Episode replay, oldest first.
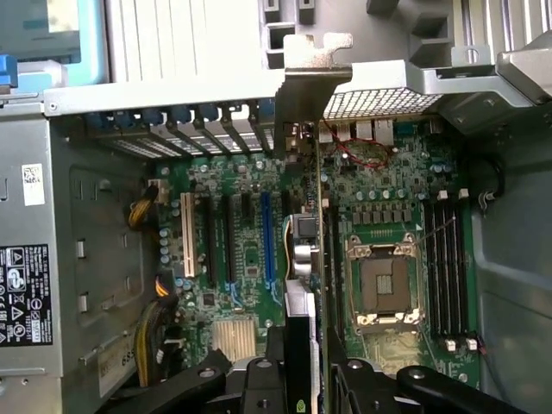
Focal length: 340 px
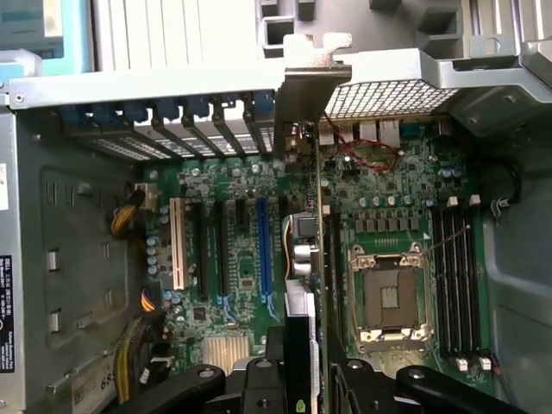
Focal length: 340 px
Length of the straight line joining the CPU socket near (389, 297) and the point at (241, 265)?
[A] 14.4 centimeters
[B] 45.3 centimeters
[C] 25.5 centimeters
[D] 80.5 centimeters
A
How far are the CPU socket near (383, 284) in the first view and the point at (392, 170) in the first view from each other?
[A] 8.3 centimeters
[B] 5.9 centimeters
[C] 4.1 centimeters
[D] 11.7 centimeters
D
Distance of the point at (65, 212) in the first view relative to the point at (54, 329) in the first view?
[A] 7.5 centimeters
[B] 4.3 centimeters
A
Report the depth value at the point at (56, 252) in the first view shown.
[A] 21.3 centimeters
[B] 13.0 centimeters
A
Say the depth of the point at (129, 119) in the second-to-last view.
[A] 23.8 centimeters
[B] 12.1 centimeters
A
